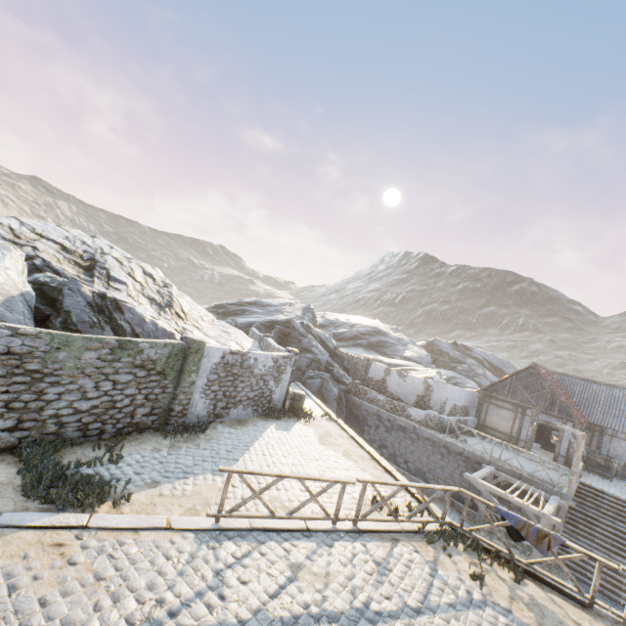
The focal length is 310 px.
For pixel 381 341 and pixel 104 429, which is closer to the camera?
pixel 104 429

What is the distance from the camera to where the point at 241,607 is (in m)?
5.14

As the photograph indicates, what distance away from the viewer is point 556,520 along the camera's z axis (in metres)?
12.4

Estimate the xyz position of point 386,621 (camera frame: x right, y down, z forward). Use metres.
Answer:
(1.32, 5.51, 5.59)

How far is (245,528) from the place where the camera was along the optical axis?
689 cm

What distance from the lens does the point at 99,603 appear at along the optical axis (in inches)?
182

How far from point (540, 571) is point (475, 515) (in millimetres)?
10360

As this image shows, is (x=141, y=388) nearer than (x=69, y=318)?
Yes

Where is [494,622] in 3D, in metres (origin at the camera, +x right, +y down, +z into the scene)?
(3.59, 6.13, 6.20)

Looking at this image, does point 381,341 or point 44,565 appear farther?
point 381,341

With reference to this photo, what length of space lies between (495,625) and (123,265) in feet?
68.1

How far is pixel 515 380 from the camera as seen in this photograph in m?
22.2

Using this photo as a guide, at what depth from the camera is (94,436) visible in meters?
8.88

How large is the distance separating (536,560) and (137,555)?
9416 millimetres

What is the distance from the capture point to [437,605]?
6242 mm

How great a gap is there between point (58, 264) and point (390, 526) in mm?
16494

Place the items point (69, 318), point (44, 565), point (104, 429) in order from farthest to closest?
point (69, 318) → point (104, 429) → point (44, 565)

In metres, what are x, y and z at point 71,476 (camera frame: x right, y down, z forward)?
(-5.22, 3.55, 6.77)

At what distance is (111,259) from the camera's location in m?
17.3

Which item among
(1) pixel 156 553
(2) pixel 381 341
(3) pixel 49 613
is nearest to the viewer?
(3) pixel 49 613

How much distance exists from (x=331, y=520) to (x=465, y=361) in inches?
1485

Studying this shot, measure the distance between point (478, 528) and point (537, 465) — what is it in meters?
13.6

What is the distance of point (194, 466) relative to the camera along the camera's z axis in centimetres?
891
